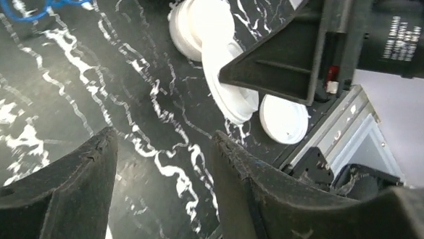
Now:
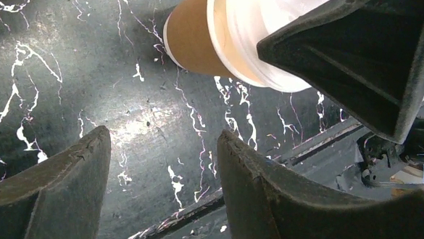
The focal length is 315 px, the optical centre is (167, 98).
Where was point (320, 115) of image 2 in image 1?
[197, 229]
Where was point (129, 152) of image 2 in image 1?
out of view
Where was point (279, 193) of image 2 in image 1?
on the gripper
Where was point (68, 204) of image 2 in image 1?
on the gripper
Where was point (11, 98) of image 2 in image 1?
out of view
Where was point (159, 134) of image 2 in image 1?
out of view
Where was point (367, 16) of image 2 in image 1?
moved
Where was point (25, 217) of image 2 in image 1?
on the gripper
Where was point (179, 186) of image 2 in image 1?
out of view
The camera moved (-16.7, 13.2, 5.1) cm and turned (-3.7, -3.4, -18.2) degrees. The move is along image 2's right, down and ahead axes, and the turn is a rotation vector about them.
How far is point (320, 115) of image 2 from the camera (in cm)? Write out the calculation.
Same point in image 1: (197, 229)
Lens distortion: small
Corrected for the turn = (197, 229) rotated by (3.7, 3.4, 18.2) degrees = (176, 212)
Disparity in x = 176 − 320 = -144 px
Pixels from centre = 176 − 167 = 9 px
Depth = (focal length × move right − pixels from centre × move ahead) / disparity = (315 × (-16.7) − 9 × 5.1) / (-144) = (-5260.5 − 45.9) / (-144) = -5306.4 / (-144) = 36.8 cm
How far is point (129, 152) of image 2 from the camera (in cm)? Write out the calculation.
Same point in image 1: out of view, so can't triangulate
Depth ≈ 26.3 cm
